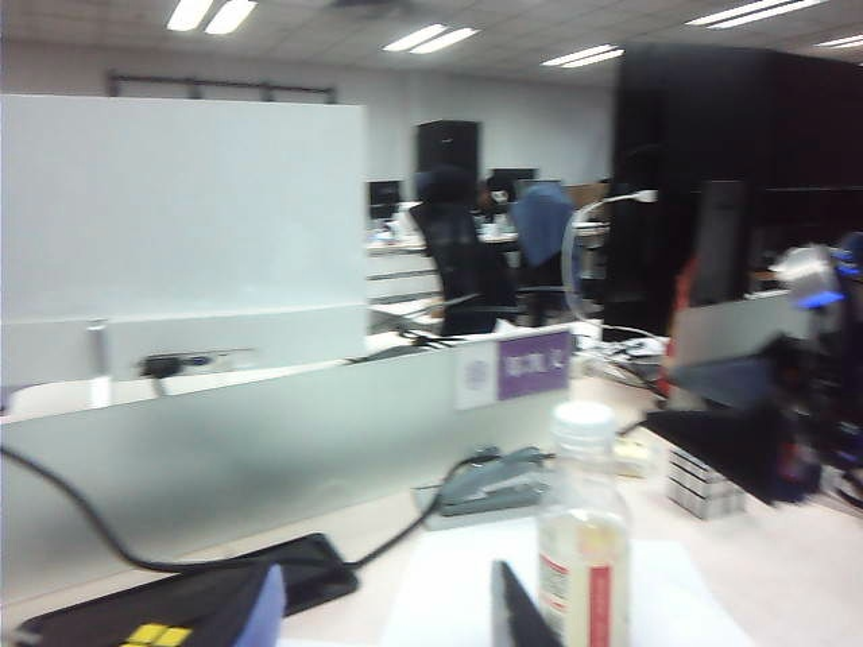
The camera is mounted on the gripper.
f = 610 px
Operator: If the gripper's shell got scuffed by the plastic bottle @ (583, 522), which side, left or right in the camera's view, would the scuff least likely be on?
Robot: Left.
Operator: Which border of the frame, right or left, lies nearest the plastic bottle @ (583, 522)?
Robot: Right.
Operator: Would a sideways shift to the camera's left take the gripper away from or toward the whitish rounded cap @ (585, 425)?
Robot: Away from.
